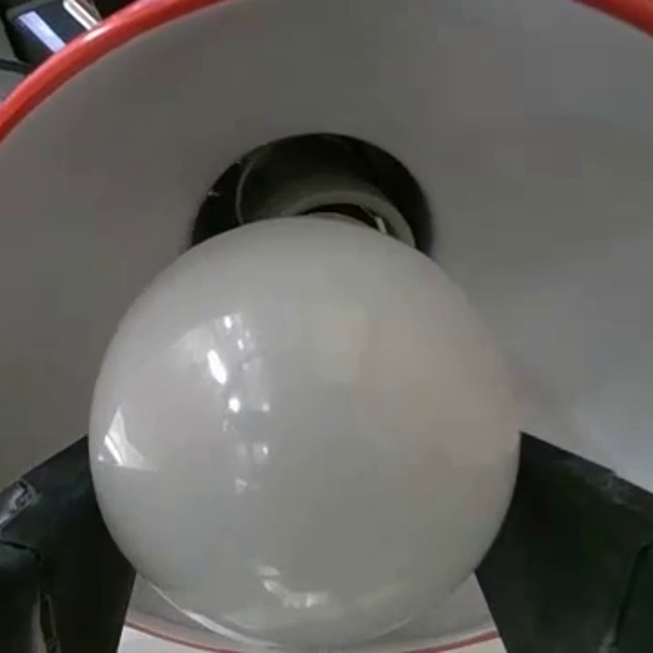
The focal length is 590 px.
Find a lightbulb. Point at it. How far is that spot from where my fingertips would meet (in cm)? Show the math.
Where the fingertips would meet: at (301, 429), depth ~ 10.9 cm
Lightbulb: at (307, 434), depth ~ 6.5 cm
Forward = object depth - fingertip depth = 6.5 - 10.9 = -4.4 cm
Right of the fingertips ~ -0.4 cm
Down from the fingertips ~ -0.7 cm
Straight-line distance = sqrt(forward**2 + right**2 + down**2) = sqrt((-4.4)**2 + (-0.4)**2 + (-0.7)**2) = 4.5 cm
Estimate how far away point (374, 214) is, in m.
0.101
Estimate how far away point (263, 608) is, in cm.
6.8
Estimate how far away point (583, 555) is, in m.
0.065
